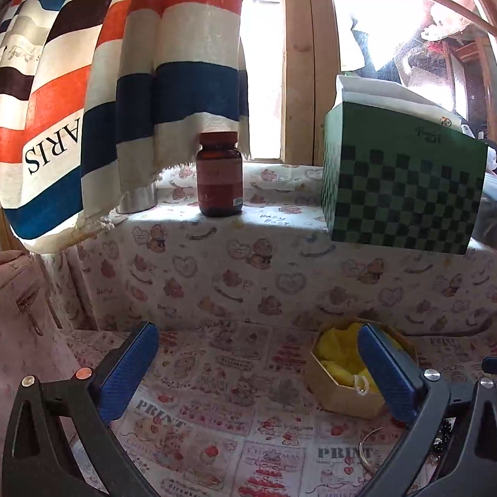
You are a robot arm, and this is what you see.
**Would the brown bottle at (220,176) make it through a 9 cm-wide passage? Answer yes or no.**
yes

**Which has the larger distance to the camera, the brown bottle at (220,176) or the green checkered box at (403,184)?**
The brown bottle is more distant.

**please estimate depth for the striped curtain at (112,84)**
Roughly 15 cm.

